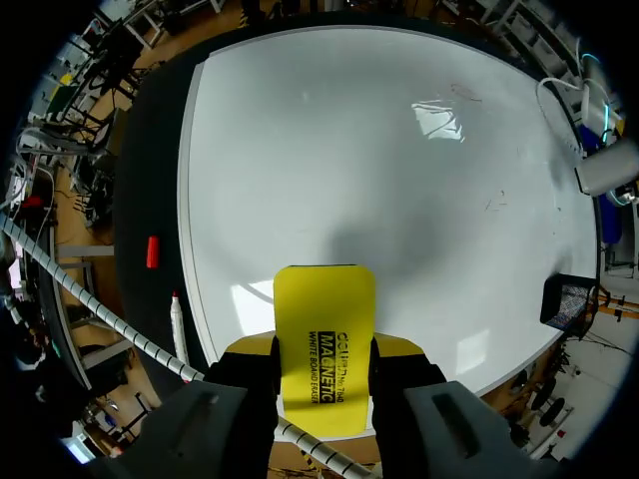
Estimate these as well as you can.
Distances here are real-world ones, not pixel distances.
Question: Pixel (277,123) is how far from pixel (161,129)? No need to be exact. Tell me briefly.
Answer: ~19 centimeters

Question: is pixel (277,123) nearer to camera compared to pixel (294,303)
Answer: no

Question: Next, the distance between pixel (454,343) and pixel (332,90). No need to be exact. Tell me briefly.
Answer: Estimated: 32 centimeters.

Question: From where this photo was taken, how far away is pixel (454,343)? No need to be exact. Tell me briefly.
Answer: 19 centimeters.

